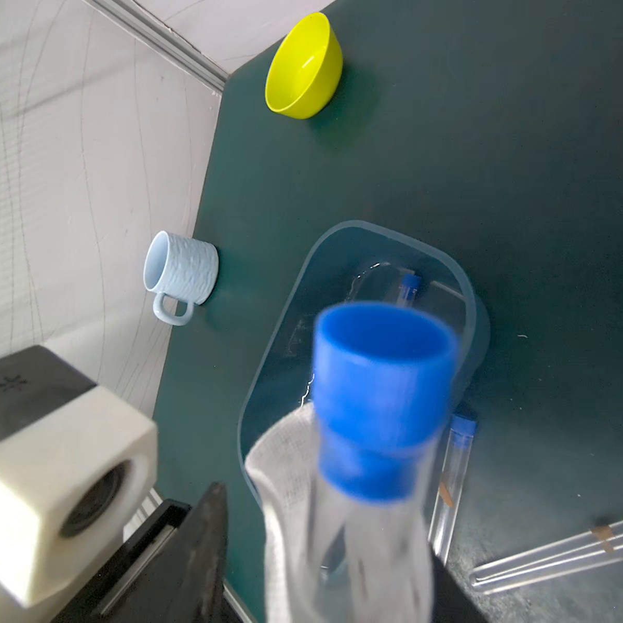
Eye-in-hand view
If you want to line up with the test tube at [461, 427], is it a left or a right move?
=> Right
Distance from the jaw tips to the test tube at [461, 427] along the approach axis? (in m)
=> ~0.13 metres
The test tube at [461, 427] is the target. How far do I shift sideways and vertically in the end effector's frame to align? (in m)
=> 0.12 metres to the right, 0.10 metres down
